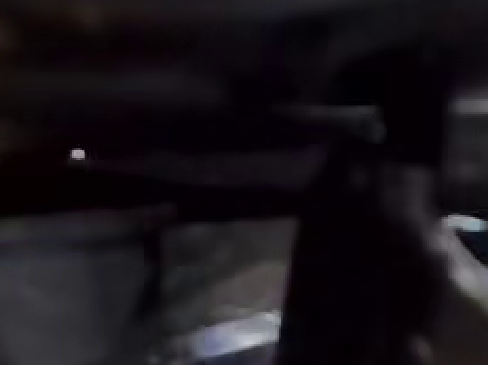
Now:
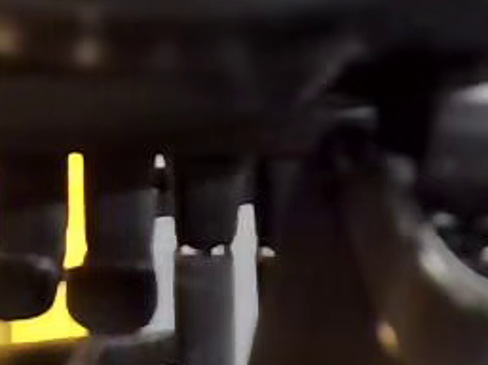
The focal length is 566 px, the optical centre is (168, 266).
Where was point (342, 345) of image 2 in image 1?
on the gripper
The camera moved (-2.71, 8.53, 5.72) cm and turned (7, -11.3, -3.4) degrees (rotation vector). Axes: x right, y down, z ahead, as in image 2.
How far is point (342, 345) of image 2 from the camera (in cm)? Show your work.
In image 1: it moves with the camera, so can't triangulate
Depth ≈ 5.6 cm
